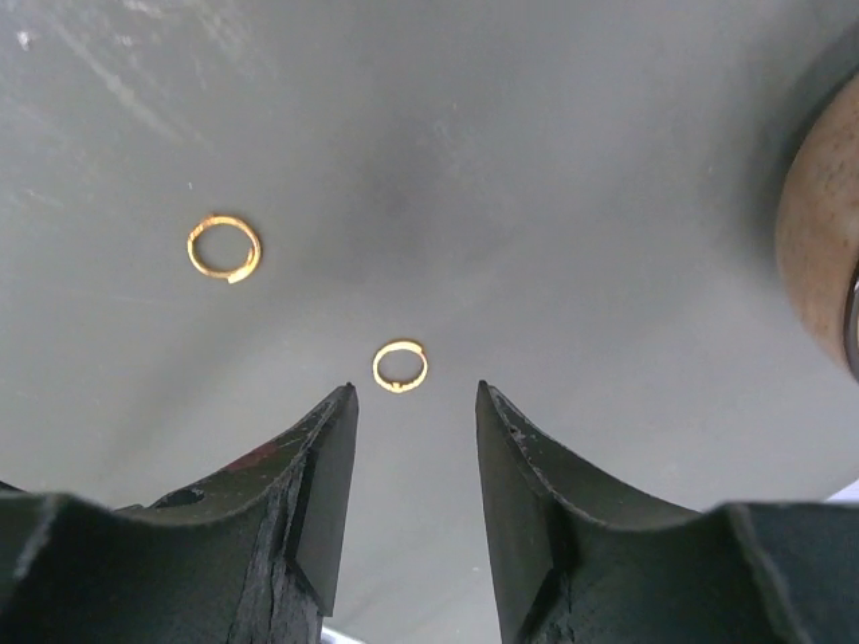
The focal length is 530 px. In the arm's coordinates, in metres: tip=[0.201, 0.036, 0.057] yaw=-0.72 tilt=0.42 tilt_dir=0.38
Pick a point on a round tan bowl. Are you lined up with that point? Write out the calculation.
Round tan bowl: at (819, 211)
Spot straight below the gripper: (391, 318)
Gap right in the image ~ 0.116 m
Gap up in the image ~ 0.048 m
Image right, in the arm's axes = (cos(yaw), sin(yaw)) = (cos(-0.72), sin(-0.72)) = (0.752, -0.659)
Image up, in the arm's axes = (-sin(yaw), cos(yaw)) = (0.659, 0.752)
Move = gap right * image right + gap up * image up = 0.116 * (0.752, -0.659) + 0.048 * (0.659, 0.752) = (0.119, -0.040) m
Target = tip + move = (0.201, 0.036) + (0.119, -0.040) = (0.320, -0.004) m
Length of the move = sqrt(0.119**2 + (-0.040)**2) = 0.126 m
Lined up (within 0.02 m)? 0.126 >= 0.02, so no
